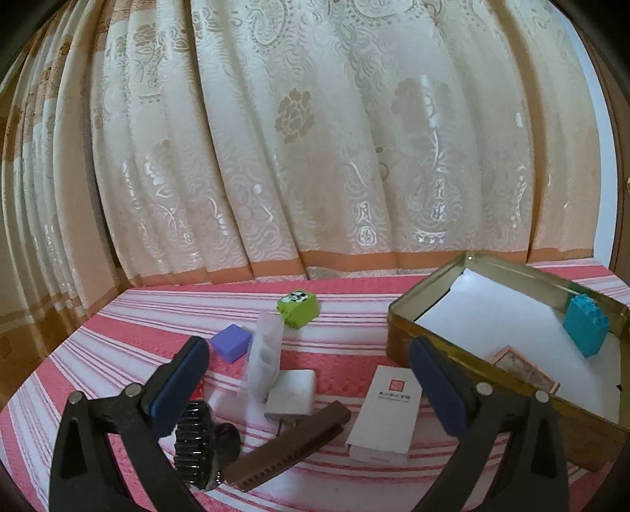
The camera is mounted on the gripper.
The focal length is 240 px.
estimated depth of the spot at pixel (287,153): 35.1 cm
sensor-to-spot at pixel (491,206) distance: 30.1 cm
far object the spot at pixel (226,208) vs the spot at pixel (256,423): The spot at pixel (226,208)
